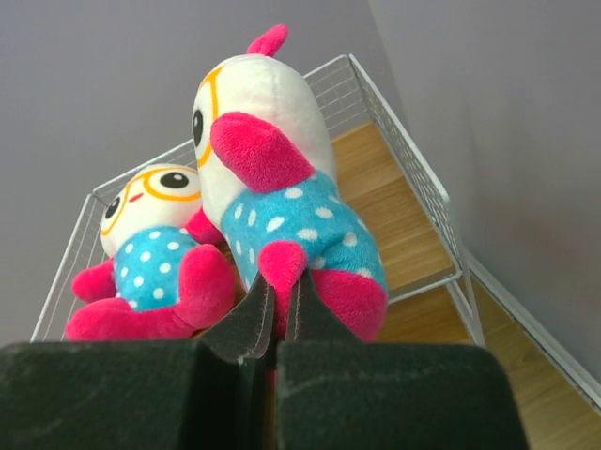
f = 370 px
How far away from the viewer does the surface at (210, 159) sit, in inches? Digits only.
7.4
depth from camera for the surface at (522, 307)
[inches] Digits only.
23.6
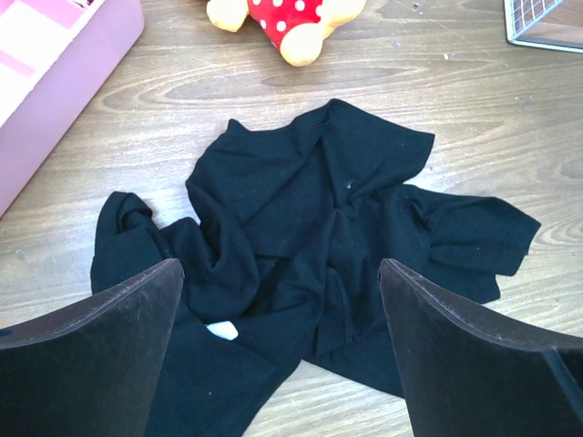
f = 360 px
How far away from the viewer does the surface at (189, 300) sit, in inches? Digits only.
11.2
depth from camera for the surface at (127, 67)
[inches] Digits only.
13.4
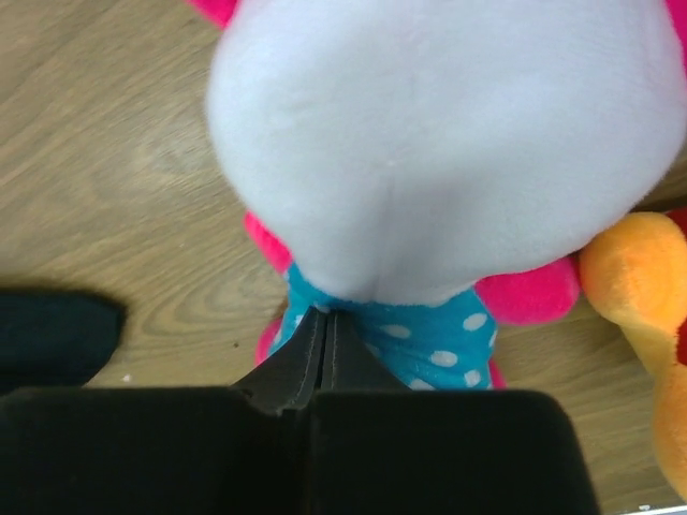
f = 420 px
How far away from the viewer does the surface at (82, 74) sit, in inches? Digits only.
6.7
depth from camera for the surface at (245, 302)
[inches] Digits only.
7.9
